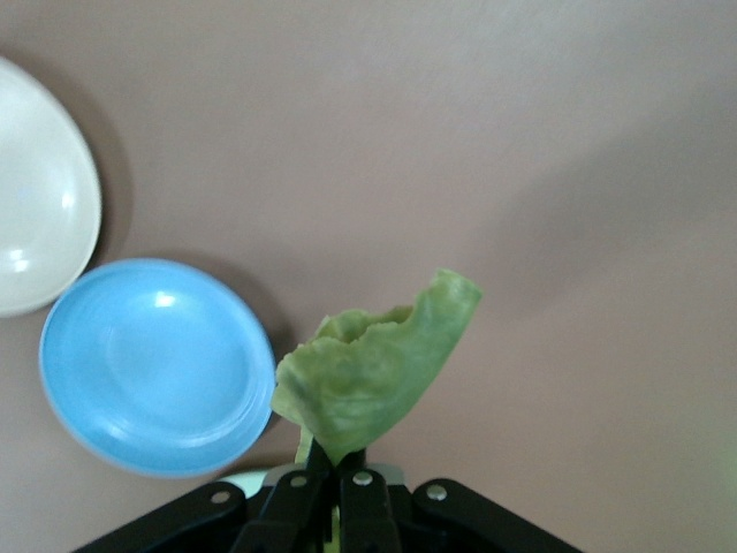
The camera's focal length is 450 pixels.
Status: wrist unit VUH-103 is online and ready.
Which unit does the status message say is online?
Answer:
The status message says unit VUH-103 is online.
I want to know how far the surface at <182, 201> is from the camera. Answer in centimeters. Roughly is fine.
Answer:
Depth: 36 centimetres.
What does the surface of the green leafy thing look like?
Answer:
wrinkled, with ruffled edges
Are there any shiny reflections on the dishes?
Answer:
Yes, bright spots of light reflect off both the blue dish and the white dish.
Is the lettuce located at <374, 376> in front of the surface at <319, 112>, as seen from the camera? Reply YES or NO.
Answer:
YES
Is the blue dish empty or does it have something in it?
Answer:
empty
